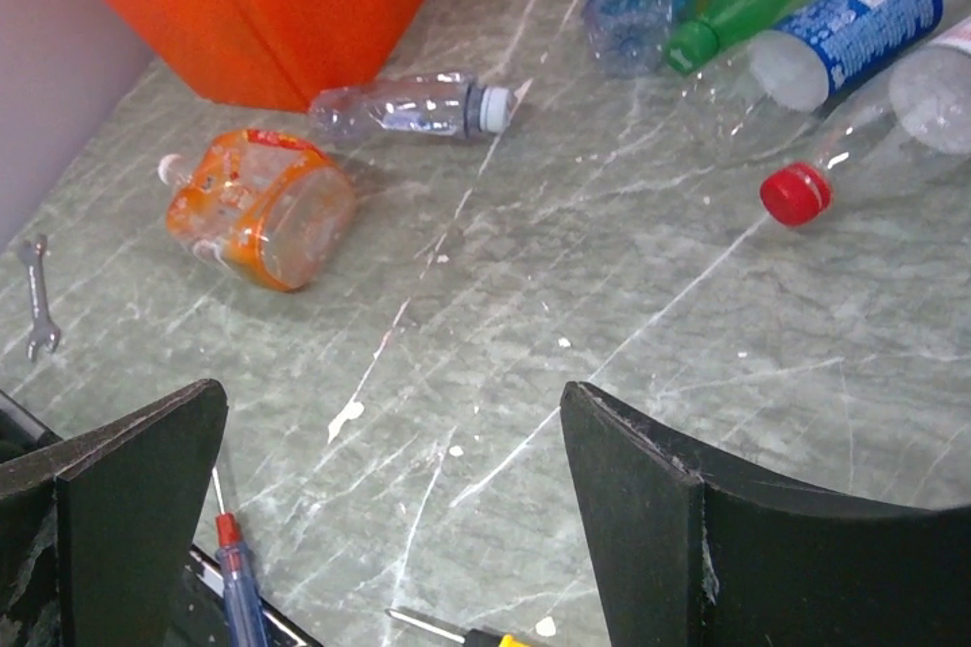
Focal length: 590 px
Question: Holding the blue-capped bottle at pixel (755, 93) still, which way must the gripper be shifted, left or right as the camera sees it, to end up at the blue-capped bottle at pixel (755, 93)?
Answer: right

Question: Ranking the objects by how close they appear to the image's bottom edge, closest first, does the red cap at pixel (796, 192) rank above the blue-capped bottle at pixel (755, 93)?
Answer: yes

